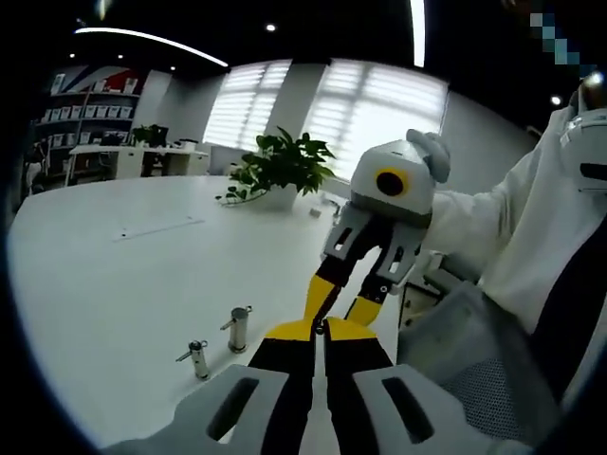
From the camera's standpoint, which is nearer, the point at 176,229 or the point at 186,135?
the point at 176,229

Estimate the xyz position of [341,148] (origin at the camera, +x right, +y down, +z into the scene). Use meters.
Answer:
(0.323, -1.045, 2.361)

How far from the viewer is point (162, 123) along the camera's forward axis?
328.4 cm

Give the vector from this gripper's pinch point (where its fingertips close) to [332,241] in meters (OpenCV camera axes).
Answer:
(0.011, -0.050, 0.065)

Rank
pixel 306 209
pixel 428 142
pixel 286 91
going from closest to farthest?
pixel 428 142 < pixel 306 209 < pixel 286 91

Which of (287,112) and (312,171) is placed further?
(287,112)

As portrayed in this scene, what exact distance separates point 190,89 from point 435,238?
5.852 m

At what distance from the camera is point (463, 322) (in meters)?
0.225

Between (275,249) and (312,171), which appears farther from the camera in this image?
(312,171)

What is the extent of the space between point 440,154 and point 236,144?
11.667ft

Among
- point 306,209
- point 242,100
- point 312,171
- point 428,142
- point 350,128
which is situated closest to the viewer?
point 428,142

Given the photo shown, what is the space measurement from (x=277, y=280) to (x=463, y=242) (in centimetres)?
33.8

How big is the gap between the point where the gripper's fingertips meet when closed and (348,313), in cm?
3.4

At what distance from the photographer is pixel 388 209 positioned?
0.568 ft

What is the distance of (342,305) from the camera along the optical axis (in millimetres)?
374

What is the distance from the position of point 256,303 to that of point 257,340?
0.255ft

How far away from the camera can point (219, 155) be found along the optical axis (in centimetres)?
145.6

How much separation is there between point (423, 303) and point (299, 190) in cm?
191.8

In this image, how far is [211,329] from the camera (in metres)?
0.223

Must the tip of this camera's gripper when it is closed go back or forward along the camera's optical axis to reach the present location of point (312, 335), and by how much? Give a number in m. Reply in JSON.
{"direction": "back", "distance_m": 0.023}

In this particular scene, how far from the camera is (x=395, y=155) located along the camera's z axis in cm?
13.5

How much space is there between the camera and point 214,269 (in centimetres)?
34.7

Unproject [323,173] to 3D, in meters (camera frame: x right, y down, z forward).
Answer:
(0.032, -0.240, 0.815)

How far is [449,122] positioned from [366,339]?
2.659 m

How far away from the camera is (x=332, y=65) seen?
2.170 metres

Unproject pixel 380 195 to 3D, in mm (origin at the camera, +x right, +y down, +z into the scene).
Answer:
(55, -30, 162)

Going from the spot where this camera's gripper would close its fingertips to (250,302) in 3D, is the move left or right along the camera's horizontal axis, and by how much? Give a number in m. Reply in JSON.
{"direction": "left", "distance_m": 0.111}
